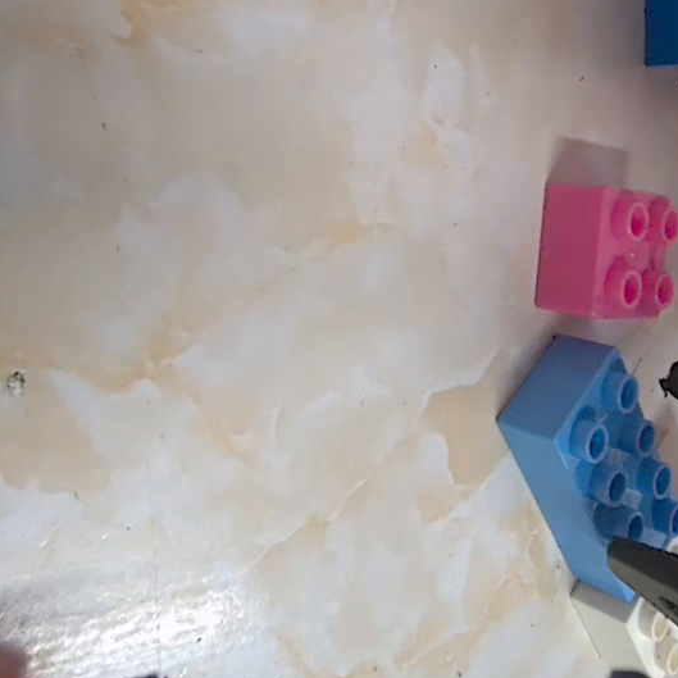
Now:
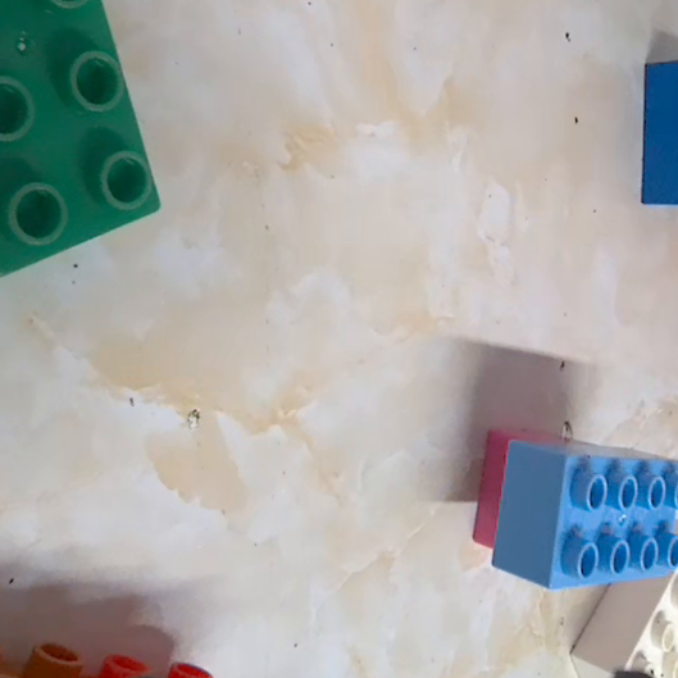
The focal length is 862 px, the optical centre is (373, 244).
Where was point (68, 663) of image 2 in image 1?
out of view
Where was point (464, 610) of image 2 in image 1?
[430, 568]
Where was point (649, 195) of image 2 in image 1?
[654, 54]
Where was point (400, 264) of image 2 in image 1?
[310, 161]
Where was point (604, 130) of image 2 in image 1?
out of view
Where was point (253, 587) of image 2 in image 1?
[129, 579]
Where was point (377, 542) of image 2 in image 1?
[303, 505]
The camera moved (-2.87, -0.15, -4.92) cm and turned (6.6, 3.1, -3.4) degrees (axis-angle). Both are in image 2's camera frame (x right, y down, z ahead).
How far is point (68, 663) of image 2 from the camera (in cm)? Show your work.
In image 1: out of view, so can't triangulate
Estimated depth ≈ 15.0 cm
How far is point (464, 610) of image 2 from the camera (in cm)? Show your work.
In image 1: (430, 568)
Lens distortion: small, but non-square pixels can throw off triangulation
Estimated depth ≈ 24.7 cm
